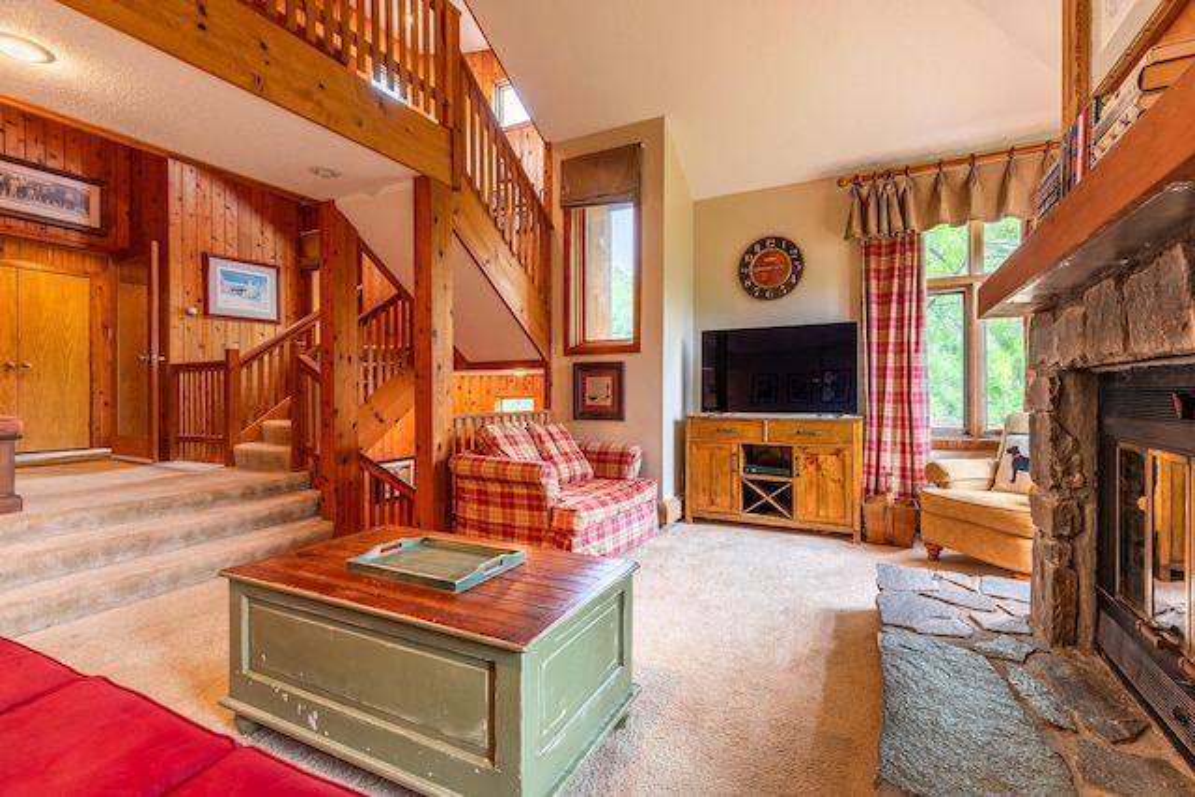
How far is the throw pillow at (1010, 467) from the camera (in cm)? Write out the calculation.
Opposite edges: (1014, 433), (1012, 492)
Actual size ≈ 36.6 cm
Apparent size = √((1014 - 1012)² + (492 - 433)²) = 59 px
Focal length ≈ 550 px
Depth = focal length · actual size / apparent size = 550 · 36.6 / 59 = 341.2 cm
